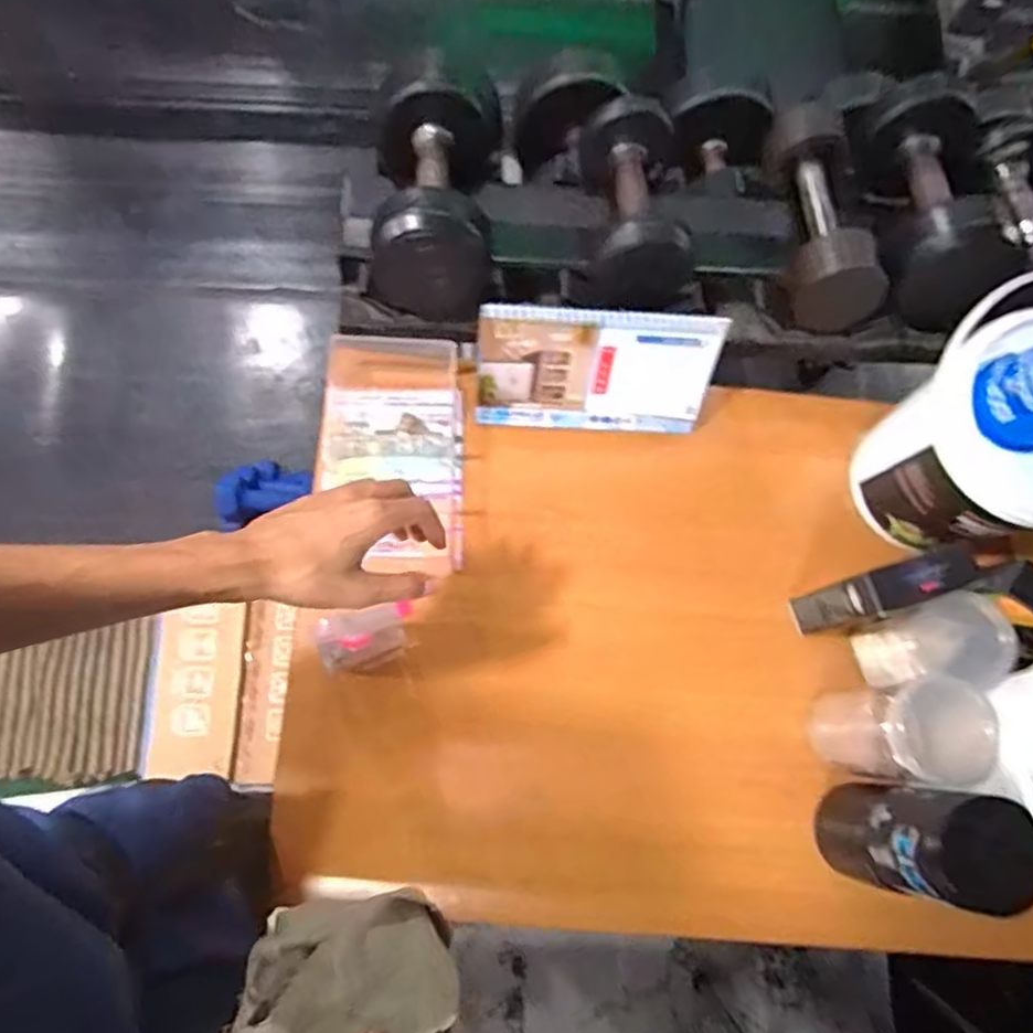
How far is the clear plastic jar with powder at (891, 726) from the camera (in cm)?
74.1
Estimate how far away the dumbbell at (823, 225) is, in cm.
85.5
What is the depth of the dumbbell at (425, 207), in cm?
80.0
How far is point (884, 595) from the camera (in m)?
0.74
